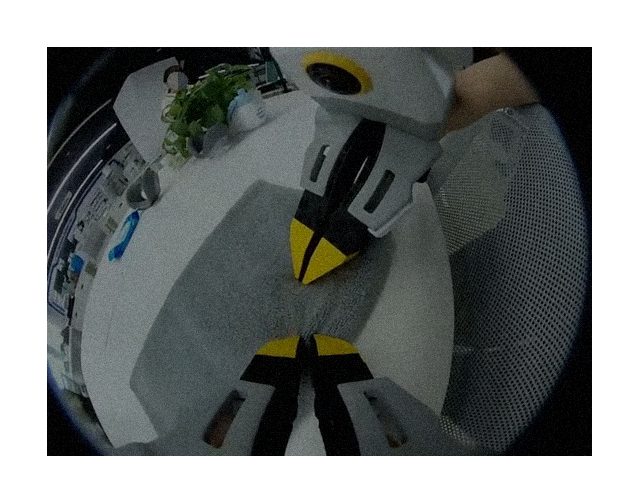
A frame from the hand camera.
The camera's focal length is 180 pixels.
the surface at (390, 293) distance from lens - 5.3 inches.
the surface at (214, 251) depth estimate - 7.2 inches.
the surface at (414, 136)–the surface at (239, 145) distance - 18.9 inches.
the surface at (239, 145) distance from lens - 15.7 inches.
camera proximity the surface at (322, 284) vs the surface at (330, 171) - The surface at (330, 171).
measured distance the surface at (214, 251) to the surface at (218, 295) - 2.3 inches.
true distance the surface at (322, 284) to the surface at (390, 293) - 2.2 inches.
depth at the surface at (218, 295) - 6.0 inches.
